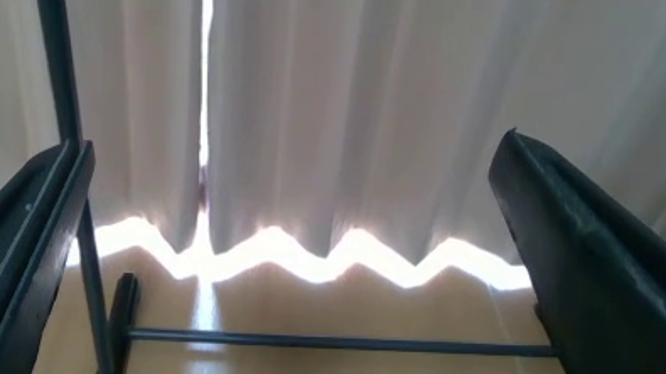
Tell me the distance between the point at [452, 105] and the point at [427, 282]. I need it in cm.
About 33.8 cm, straight-line.
Between the point at [491, 265] and the point at [220, 98], which is nearer the lens?
The point at [220, 98], by the look of it.
Does the gap between the lens and the point at [452, 105] exceed 190 cm? Yes or no?
no
How far does the point at [236, 144] lie from the point of view of this shot in cm?
About 89.8 cm.
